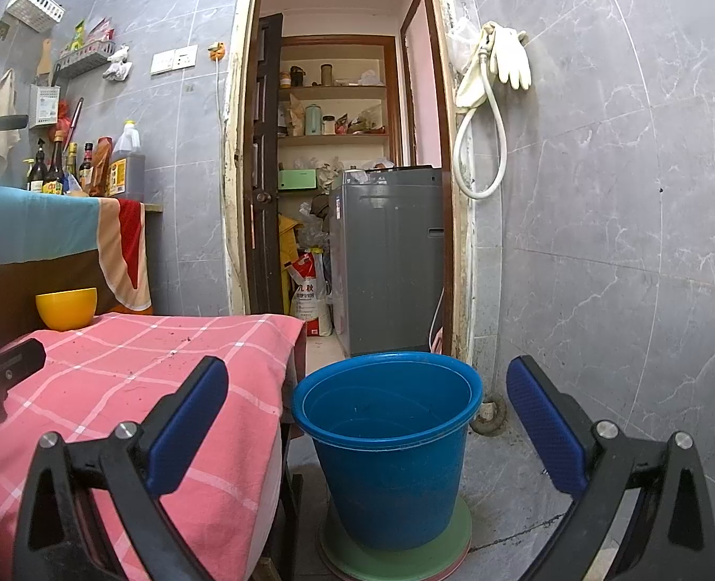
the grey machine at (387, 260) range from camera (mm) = 1323
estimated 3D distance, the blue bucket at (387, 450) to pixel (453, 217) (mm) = 826
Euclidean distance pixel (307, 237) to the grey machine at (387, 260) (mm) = 735
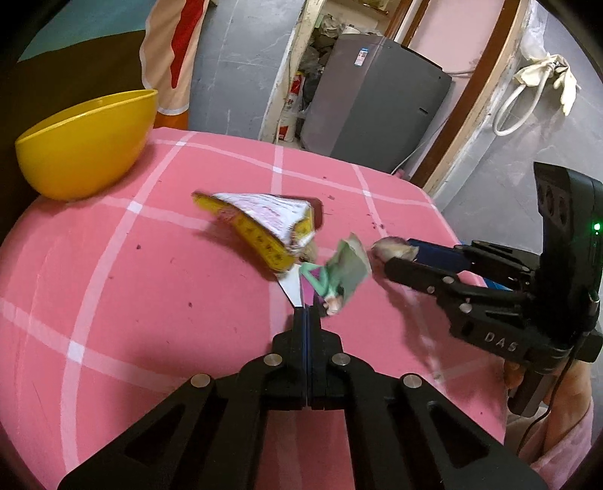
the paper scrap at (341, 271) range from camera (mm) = 130
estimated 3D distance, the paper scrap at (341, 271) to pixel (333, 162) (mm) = 201
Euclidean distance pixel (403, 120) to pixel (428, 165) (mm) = 303
